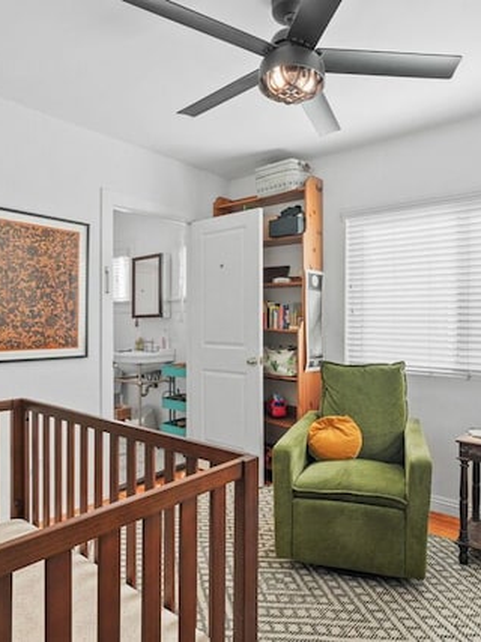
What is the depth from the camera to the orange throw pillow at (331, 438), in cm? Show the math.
Edge pixels: (306, 440), (363, 440)
Real size across the line of sight: about 29.9 cm
Size in the image = 363 - 306 = 57 px
Focal length: about 480 px
Distance = focal length * real size / size in the image = 480 * 29.9 / 57 = 251.8 cm
